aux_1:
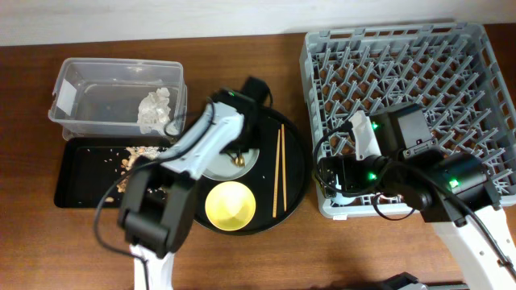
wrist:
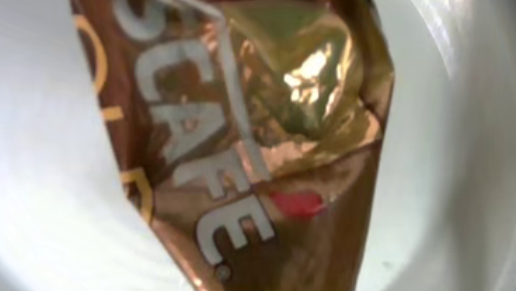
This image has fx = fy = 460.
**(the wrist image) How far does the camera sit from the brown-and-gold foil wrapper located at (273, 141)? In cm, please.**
9.3 centimeters

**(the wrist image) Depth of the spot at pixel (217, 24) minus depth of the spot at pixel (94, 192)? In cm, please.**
-3.7 centimeters

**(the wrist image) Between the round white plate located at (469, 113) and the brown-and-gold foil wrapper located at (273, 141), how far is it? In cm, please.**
5.1 centimeters

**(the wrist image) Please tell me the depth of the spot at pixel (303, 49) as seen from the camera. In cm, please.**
9.6 centimeters

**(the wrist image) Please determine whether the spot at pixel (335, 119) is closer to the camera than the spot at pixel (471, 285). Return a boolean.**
true

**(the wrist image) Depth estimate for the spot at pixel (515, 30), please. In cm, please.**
10.1 centimeters

